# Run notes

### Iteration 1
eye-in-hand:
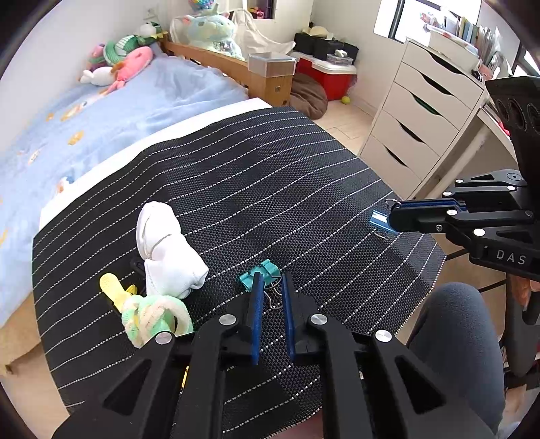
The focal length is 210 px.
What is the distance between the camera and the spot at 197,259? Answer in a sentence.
I'd say 12.5 cm.

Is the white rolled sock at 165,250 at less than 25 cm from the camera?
Yep.

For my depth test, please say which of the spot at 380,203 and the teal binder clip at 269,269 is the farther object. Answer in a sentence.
The spot at 380,203 is deeper.

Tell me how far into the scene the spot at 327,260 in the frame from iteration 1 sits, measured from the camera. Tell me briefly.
Roughly 15.9 cm from the viewpoint.

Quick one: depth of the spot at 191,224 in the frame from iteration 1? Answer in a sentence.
The spot at 191,224 in the frame from iteration 1 sits about 16.1 cm away.


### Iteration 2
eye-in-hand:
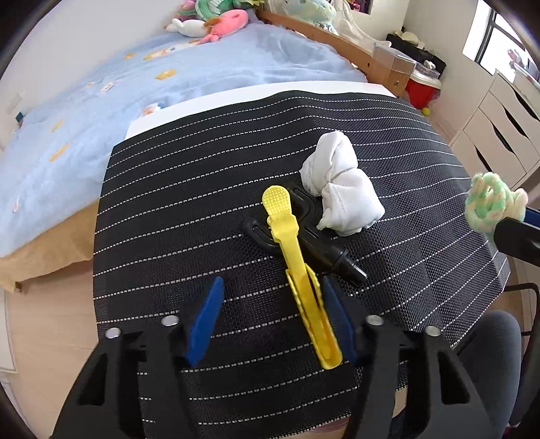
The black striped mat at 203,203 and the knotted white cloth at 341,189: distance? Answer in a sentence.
I get 9.8 cm.

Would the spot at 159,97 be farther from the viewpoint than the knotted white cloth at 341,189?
Yep.

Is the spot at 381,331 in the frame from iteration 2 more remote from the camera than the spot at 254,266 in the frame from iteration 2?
Nope.

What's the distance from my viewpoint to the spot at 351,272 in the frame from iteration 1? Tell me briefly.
15.5 cm, roughly.

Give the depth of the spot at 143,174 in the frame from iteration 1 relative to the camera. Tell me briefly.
Roughly 18.5 cm from the viewpoint.

